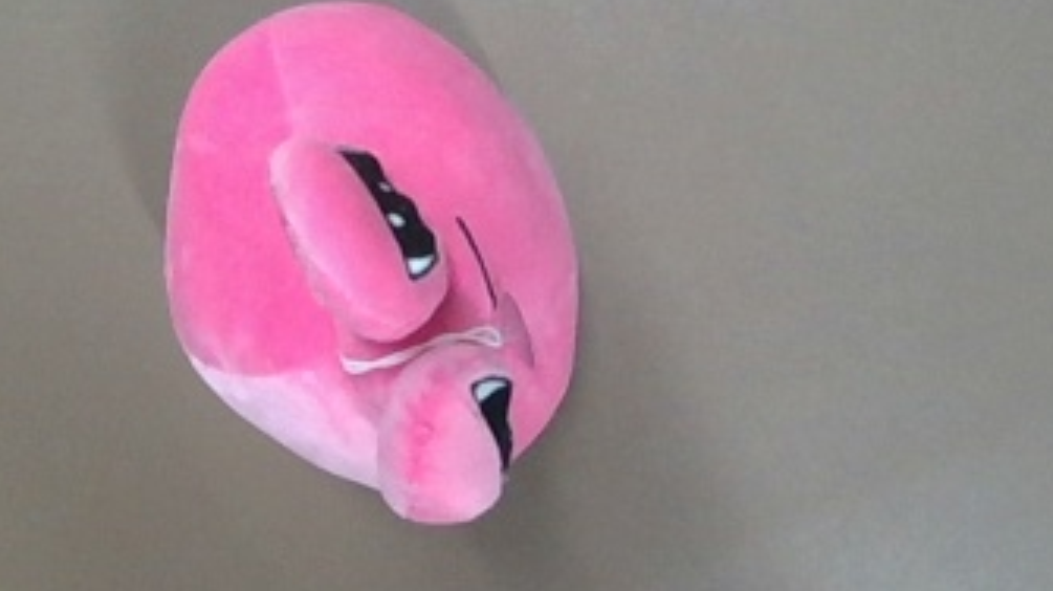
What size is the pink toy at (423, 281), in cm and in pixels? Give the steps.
Physical size ≈ 16.5 cm
Opposite edges: (182, 120), (567, 377)
Apparent size = sqrt((567 - 182)^2 + (377 - 120)^2) = 463 px
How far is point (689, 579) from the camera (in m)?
0.548
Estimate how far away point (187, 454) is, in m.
0.543
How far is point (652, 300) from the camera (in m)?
0.518
